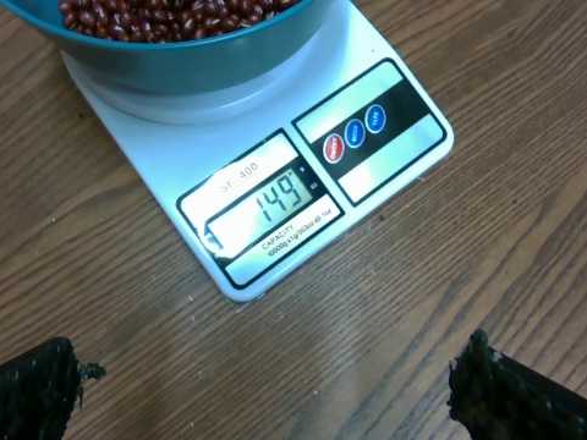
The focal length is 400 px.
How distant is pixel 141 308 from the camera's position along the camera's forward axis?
0.204 meters

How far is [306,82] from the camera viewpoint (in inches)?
8.35

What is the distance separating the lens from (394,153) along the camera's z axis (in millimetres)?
215

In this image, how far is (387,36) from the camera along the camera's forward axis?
24.8 cm

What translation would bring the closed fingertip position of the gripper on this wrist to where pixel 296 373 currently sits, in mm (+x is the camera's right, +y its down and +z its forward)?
(7, 44, 108)

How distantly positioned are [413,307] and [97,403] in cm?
17.0

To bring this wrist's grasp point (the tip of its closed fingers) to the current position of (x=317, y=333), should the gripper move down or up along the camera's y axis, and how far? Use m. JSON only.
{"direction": "down", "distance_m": 0.025}

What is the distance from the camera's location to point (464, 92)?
9.57 inches

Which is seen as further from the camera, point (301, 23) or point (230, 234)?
point (230, 234)

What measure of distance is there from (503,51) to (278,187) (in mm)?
170

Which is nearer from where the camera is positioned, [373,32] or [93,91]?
[93,91]

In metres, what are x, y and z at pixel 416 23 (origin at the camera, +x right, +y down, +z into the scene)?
(0.077, -0.123, 0.251)

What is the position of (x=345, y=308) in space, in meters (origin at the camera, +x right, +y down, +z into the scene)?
(0.027, 0.047, 0.211)

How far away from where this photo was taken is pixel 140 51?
125 mm

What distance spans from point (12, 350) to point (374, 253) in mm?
196

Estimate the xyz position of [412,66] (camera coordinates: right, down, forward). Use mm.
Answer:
(72, -93, 245)

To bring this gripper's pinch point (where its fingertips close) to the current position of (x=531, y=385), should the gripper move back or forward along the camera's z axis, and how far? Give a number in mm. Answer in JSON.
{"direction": "back", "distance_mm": 21}

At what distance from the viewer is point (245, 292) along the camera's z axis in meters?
0.195

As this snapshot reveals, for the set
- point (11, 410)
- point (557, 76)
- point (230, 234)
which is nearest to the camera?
point (11, 410)

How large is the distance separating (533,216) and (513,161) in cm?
3.4

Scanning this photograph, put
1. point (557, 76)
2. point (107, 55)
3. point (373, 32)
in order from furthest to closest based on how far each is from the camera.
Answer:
point (557, 76)
point (373, 32)
point (107, 55)

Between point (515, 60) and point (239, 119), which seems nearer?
point (239, 119)

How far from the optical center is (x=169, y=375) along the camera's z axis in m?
0.198

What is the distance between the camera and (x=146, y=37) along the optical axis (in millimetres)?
174

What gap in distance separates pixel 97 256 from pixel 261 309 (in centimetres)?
9.3

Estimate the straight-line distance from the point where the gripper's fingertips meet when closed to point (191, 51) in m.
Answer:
0.099

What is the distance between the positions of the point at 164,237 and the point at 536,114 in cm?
22.9
